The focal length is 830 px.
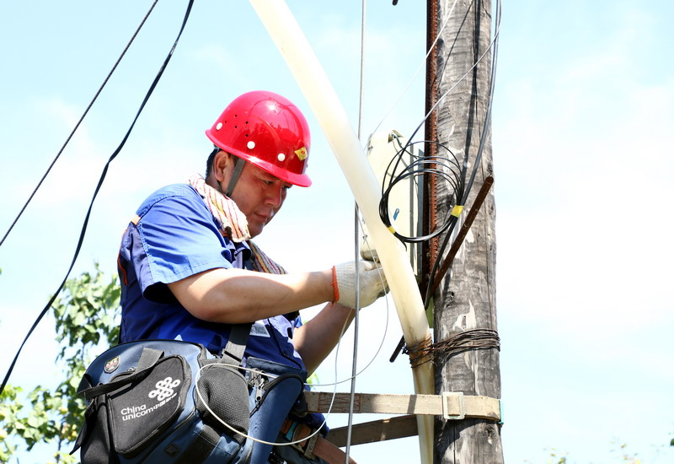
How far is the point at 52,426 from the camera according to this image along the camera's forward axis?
713cm

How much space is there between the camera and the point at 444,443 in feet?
9.70

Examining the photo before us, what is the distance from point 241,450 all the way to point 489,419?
0.97 meters

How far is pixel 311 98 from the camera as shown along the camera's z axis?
2.78 m

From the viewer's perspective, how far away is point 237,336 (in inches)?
104

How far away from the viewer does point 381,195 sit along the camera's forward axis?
294 centimetres

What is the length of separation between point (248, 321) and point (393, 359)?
0.96 metres

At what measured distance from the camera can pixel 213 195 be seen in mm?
2967

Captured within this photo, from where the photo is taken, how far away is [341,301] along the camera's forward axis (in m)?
2.89

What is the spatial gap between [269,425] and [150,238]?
711mm

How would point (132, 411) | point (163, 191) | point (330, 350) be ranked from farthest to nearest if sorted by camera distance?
point (330, 350) > point (163, 191) > point (132, 411)

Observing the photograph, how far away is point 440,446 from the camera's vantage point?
2.98 m

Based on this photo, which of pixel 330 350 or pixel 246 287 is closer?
pixel 246 287

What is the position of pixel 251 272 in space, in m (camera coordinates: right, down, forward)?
(-0.28, 0.13, 2.67)

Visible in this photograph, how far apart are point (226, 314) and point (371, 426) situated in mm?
952

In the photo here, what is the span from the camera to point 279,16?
8.96 feet

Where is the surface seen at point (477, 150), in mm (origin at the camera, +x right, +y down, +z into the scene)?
(566, -328, 3336)

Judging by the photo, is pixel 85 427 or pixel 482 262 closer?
pixel 85 427

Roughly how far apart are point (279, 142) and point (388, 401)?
108cm

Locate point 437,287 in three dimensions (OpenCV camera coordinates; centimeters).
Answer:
(39, 21, 318)

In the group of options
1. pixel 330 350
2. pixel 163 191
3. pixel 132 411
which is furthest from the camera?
pixel 330 350

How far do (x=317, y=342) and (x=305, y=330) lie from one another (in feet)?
0.24
